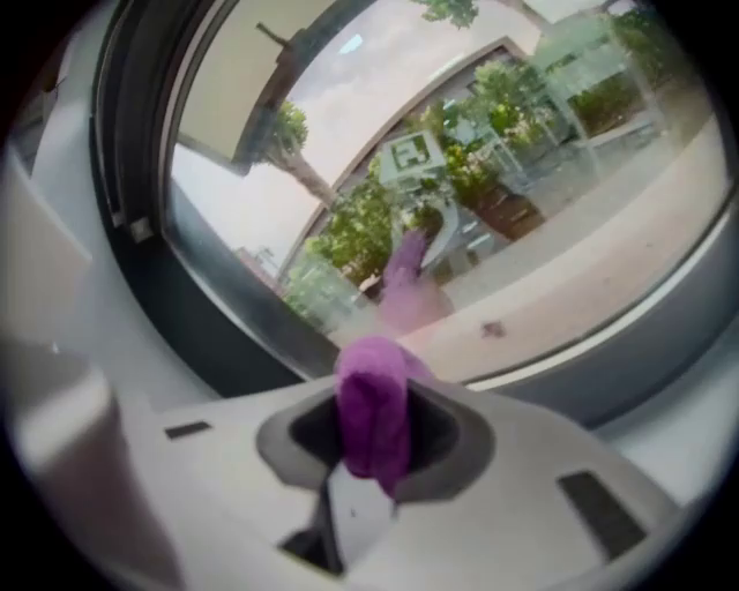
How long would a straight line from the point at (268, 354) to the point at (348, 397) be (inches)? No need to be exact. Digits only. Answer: 13
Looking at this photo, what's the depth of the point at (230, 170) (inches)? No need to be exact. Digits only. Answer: 16
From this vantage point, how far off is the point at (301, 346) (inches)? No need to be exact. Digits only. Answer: 15
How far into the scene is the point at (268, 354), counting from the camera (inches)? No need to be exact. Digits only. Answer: 12
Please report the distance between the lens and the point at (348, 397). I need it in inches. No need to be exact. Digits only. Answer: 3
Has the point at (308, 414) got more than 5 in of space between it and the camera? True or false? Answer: False.
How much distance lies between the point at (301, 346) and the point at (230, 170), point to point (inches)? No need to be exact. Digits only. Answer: 24
